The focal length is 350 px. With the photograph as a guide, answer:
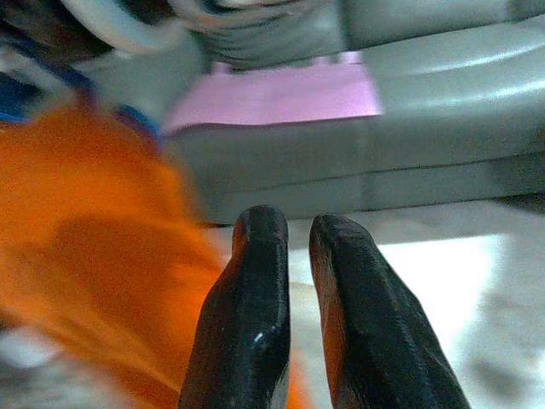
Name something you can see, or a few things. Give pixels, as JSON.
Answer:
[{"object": "orange cloth", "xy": [94, 256]}]

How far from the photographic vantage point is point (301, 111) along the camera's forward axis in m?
0.88

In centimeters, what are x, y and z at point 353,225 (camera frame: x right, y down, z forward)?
(2.0, 0.5, 8.8)

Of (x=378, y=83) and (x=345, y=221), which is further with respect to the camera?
(x=378, y=83)

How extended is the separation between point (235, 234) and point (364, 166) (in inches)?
34.36

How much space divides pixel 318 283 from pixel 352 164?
0.85m

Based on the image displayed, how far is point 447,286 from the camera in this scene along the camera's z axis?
0.90 meters

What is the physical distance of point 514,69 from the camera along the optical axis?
860mm

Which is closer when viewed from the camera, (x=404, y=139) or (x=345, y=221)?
(x=345, y=221)

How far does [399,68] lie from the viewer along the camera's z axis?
0.95 metres

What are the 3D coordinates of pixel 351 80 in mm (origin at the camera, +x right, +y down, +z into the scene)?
(213, -344, 945)

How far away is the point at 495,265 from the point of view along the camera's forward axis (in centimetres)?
91.5

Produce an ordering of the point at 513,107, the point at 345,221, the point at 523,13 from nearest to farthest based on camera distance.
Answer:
the point at 345,221 → the point at 513,107 → the point at 523,13

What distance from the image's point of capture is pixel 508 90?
2.719 ft

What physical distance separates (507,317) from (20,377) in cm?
127.7

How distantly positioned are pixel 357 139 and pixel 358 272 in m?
0.83

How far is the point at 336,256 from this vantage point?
0.237 feet

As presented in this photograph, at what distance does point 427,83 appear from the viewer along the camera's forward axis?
87.9 centimetres
